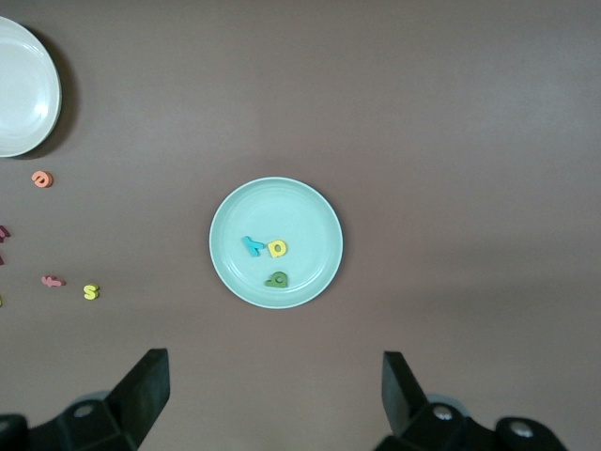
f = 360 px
1. Quick check: width of the mint-green plate, in centimetres? No need to be exact. Number only.
20
